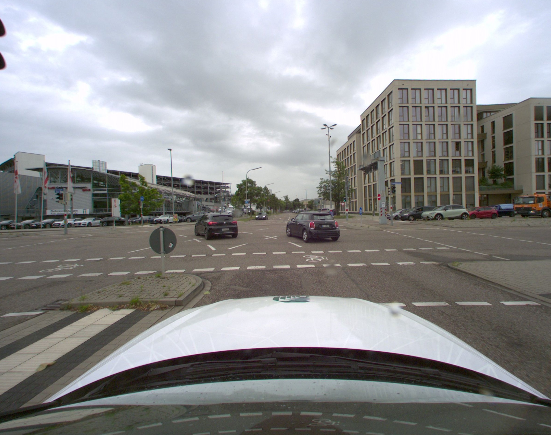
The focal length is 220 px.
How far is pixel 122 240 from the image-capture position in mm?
13175

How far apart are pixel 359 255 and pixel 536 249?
21.2ft

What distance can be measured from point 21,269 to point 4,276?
1.01 meters

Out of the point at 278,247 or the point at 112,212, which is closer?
the point at 278,247

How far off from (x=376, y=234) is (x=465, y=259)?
18.5 ft

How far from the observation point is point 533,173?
4277 cm

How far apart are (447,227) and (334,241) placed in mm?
10267

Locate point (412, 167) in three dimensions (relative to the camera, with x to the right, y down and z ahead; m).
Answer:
(26.95, -9.78, 42.51)

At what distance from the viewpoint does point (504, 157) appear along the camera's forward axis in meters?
48.3

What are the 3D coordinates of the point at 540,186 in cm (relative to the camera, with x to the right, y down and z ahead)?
(5445, -619, 4297)

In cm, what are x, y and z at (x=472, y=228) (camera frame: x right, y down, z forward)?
(1273, 74, 1382)

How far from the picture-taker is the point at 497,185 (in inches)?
1781

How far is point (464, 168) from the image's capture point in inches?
1676

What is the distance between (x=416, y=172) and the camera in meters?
42.7

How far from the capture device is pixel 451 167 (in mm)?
42580

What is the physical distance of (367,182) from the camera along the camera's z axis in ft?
185

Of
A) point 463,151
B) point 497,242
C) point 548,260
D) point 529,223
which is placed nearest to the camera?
point 548,260

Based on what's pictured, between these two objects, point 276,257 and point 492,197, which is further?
point 492,197

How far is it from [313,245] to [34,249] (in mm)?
12783

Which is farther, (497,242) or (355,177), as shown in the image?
(355,177)

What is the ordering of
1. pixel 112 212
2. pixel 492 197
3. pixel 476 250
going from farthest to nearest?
pixel 492 197
pixel 112 212
pixel 476 250

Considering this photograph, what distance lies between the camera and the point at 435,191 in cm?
4278

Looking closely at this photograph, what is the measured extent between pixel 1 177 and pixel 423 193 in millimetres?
89556
